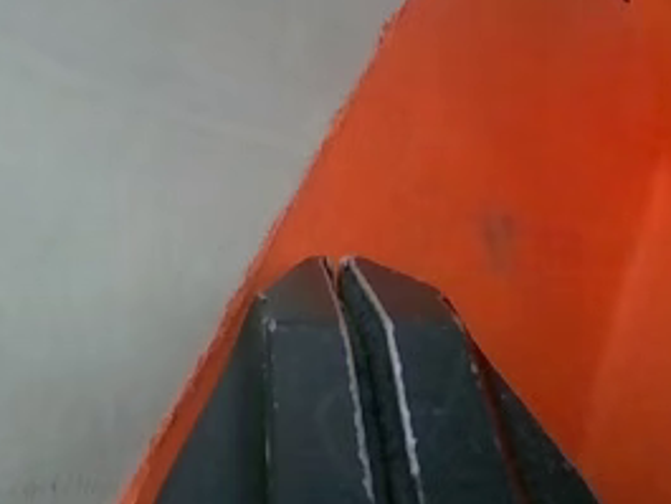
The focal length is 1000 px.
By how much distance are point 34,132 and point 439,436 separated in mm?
67

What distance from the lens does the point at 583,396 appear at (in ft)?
0.353

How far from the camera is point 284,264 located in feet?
0.356

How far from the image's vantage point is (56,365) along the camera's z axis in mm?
98

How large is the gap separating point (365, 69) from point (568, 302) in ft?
0.119

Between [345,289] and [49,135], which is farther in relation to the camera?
[49,135]

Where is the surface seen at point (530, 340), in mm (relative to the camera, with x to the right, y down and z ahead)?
(21, 9, 109)

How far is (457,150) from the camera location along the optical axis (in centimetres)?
11.8

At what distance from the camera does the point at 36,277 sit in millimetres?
102

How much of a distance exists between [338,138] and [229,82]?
17 millimetres

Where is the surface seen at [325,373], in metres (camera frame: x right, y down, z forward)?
(-0.001, 0.009, 0.071)

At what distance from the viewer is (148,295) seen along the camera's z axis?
0.104 metres

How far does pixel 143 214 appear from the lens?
0.110 meters

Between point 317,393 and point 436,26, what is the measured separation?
0.233 feet

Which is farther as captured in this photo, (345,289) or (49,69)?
(49,69)

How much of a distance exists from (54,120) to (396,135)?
40 mm

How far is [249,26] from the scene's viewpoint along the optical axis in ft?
0.422

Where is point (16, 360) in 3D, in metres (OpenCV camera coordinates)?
(-0.032, 0.011, 0.097)

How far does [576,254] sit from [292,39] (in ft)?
0.148

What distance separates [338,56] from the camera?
127 mm
